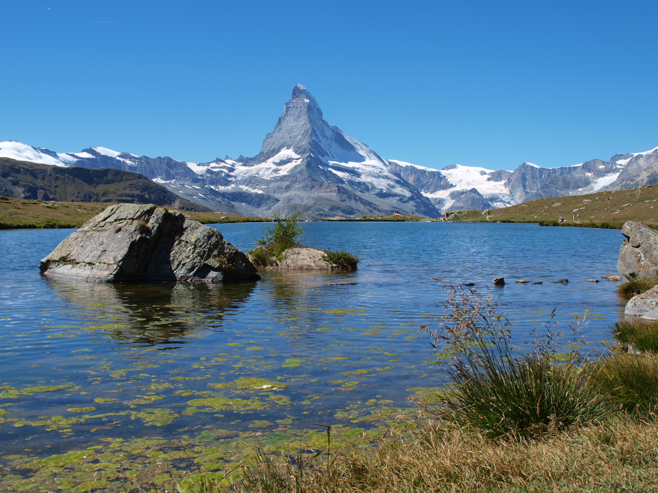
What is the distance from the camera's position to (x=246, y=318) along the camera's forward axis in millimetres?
18891

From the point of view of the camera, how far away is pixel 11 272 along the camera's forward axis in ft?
112

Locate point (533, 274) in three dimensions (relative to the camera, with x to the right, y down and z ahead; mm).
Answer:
(14746, 1989, 35000)

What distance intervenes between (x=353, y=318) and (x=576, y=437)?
1321 centimetres

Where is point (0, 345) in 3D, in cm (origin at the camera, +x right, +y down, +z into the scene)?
(-953, 288, 1412)

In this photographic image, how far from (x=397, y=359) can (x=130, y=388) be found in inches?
255

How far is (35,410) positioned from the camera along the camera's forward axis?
9062mm

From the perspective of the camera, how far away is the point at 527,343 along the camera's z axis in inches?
559

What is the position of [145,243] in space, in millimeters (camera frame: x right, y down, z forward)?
(-11434, -214, 30391)

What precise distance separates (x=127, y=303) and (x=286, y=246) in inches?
845

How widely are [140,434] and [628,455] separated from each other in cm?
695

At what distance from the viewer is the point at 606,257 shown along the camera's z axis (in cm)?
4738

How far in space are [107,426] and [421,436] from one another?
5.35 metres

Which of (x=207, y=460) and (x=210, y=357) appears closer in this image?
(x=207, y=460)

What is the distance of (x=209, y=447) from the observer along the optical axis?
7.49 metres

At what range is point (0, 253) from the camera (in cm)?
4831

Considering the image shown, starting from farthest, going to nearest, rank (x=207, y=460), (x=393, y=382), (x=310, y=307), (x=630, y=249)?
(x=630, y=249) → (x=310, y=307) → (x=393, y=382) → (x=207, y=460)

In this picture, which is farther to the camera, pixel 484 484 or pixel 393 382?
pixel 393 382

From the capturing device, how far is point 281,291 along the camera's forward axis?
26953mm

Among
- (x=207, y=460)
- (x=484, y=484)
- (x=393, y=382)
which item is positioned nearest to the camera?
(x=484, y=484)

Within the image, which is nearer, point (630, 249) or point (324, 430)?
point (324, 430)

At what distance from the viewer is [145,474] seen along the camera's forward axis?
6.49 meters

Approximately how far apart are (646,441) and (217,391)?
298 inches
